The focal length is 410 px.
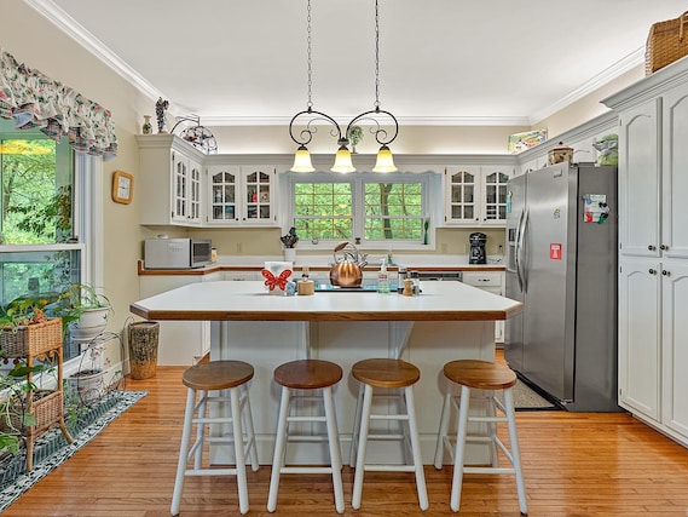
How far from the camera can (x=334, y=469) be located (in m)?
1.71

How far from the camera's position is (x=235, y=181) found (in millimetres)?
4681

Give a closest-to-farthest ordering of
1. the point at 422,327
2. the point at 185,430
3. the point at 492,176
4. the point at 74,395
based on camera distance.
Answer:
1. the point at 185,430
2. the point at 422,327
3. the point at 74,395
4. the point at 492,176

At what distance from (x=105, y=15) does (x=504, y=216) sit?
4.11 meters

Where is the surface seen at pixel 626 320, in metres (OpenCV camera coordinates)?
(1.82, 0.40, 2.63)

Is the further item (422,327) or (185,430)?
(422,327)

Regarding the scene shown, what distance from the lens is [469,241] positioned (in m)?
4.88

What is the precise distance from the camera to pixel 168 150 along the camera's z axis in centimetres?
380

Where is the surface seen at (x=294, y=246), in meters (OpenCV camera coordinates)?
(-0.58, -0.14, 4.85)

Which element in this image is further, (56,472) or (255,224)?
(255,224)

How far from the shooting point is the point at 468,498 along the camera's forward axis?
6.04 ft

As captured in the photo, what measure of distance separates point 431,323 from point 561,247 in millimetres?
1428

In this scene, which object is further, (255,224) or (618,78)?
(255,224)

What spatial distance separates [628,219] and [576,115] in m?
1.84

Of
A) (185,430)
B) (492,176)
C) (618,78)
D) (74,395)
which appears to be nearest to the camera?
(185,430)

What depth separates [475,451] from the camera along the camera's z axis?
6.87 ft

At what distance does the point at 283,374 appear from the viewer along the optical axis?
5.80 feet

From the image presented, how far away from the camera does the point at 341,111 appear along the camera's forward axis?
452 cm

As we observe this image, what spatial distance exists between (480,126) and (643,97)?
2475 mm

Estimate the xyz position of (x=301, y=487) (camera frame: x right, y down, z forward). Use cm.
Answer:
(-20, 107, 192)

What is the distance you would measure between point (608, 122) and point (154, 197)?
388 centimetres

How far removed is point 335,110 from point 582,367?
3.37 meters

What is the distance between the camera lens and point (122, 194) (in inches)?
138
